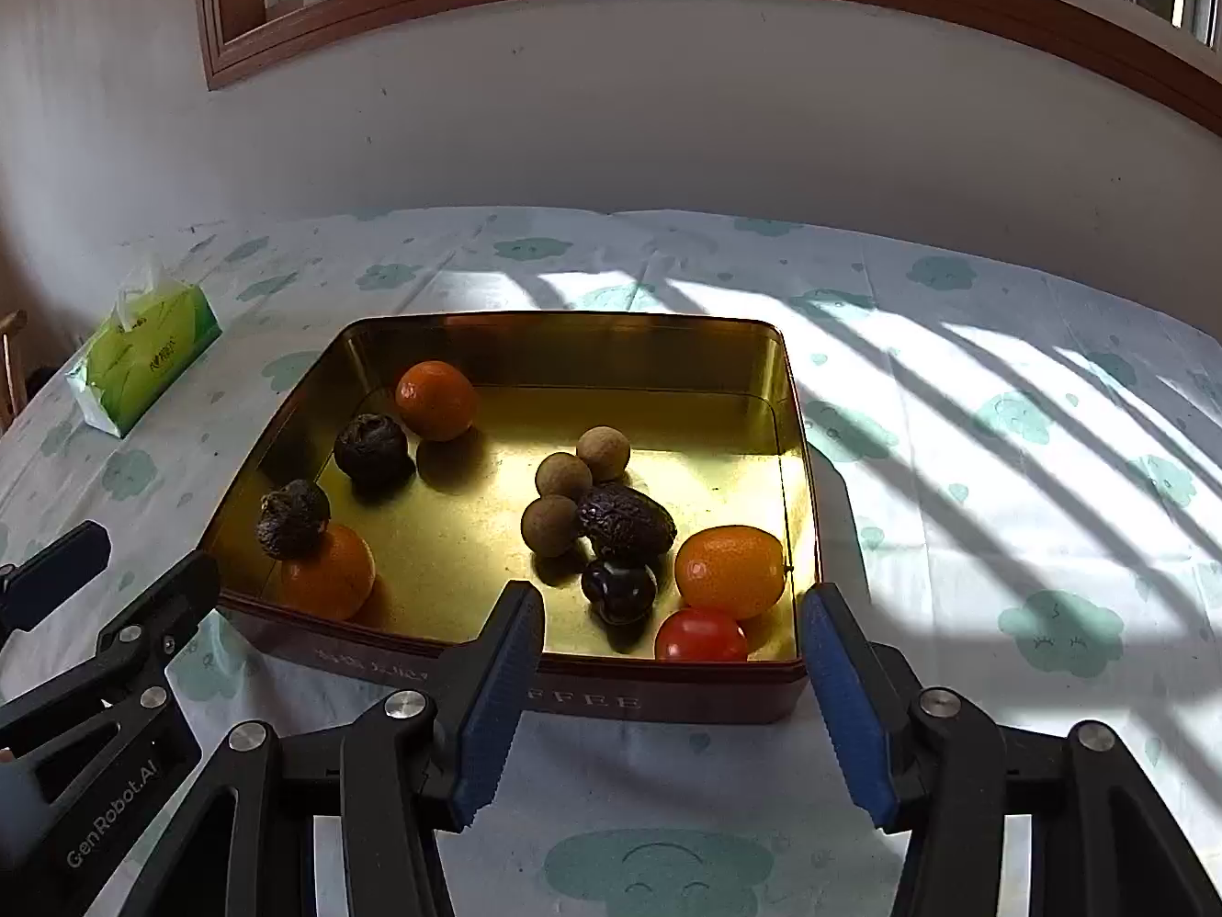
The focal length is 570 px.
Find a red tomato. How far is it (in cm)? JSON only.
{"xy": [696, 635], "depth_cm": 17.8}
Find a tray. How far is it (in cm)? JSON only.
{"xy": [701, 394], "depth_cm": 30.1}
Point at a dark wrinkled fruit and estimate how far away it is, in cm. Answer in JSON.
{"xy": [298, 511], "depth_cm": 17.4}
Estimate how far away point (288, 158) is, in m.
0.614
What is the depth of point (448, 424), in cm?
26.0
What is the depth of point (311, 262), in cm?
45.3
